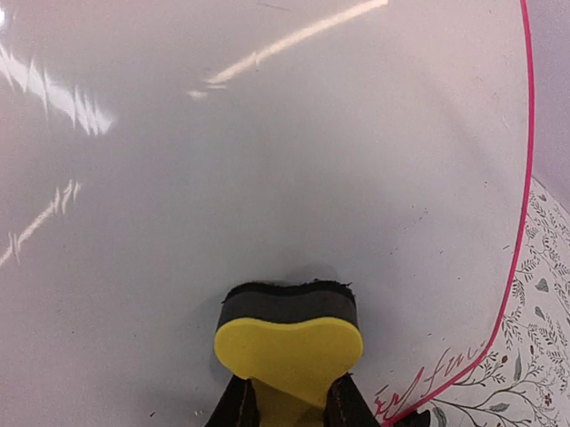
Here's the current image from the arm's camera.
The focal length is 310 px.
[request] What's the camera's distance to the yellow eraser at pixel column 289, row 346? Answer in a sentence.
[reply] The distance from the camera to the yellow eraser at pixel column 289, row 346 is 3 in.
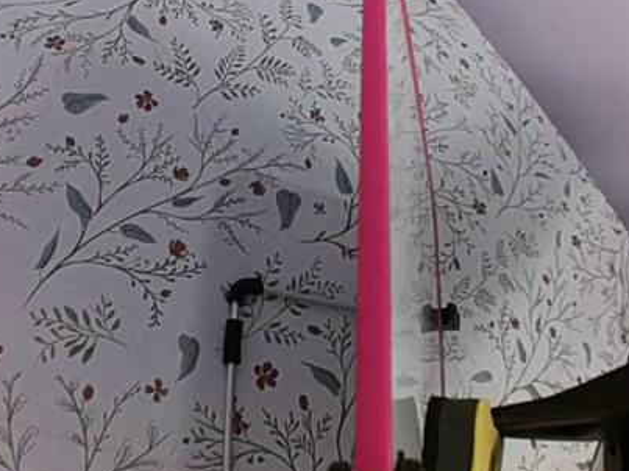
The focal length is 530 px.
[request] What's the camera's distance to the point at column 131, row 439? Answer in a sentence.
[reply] The distance from the camera to the point at column 131, row 439 is 10 in.
